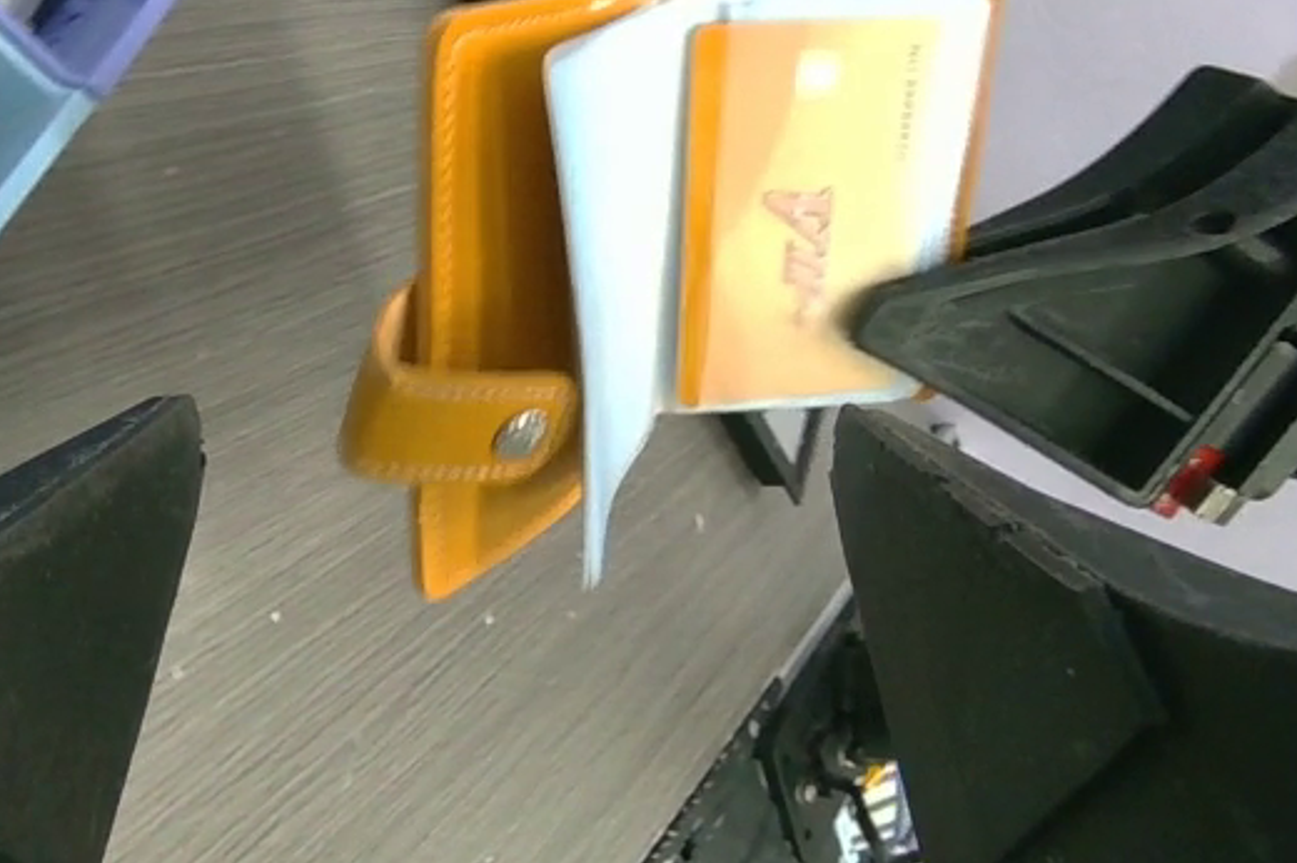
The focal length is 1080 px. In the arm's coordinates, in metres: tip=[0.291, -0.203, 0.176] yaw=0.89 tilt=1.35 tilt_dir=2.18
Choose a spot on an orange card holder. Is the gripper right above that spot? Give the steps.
Orange card holder: pixel (462, 427)
Where the gripper would land: (391, 441)
Error right in the image ≈ 0.008 m
Error up in the image ≈ 0.003 m
Image right, in the arm's axes = (cos(yaw), sin(yaw)) = (cos(0.89), sin(0.89)) = (0.629, 0.777)
Image up, in the arm's axes = (-sin(yaw), cos(yaw)) = (-0.777, 0.629)
Move = error right × image right + error up × image up = 0.008 × (0.629, 0.777) + 0.003 × (-0.777, 0.629) = (0.003, 0.008) m
Goal = tip + move = (0.291, -0.203) + (0.003, 0.008) = (0.294, -0.195) m
Length of the move = √(0.003² + 0.008²) = 0.009 m
Lined up (within 0.02 m)? 0.009 < 0.02, so yes
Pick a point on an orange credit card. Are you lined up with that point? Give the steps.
Orange credit card: pixel (806, 223)
Where the gripper would land: (391, 441)
Error right in the image ≈ 0.085 m
Error up in the image ≈ 0.056 m
Image right, in the arm's axes = (cos(yaw), sin(yaw)) = (cos(0.89), sin(0.89)) = (0.629, 0.777)
Image up, in the arm's axes = (-sin(yaw), cos(yaw)) = (-0.777, 0.629)
Move = error right × image right + error up × image up = 0.085 × (0.629, 0.777) + 0.056 × (-0.777, 0.629) = (0.010, 0.101) m
Goal = tip + move = (0.291, -0.203) + (0.010, 0.101) = (0.301, -0.102) m
Length of the move = √(0.010² + 0.101²) = 0.101 m
Lined up (within 0.02 m)? 0.101 ≥ 0.02, so no
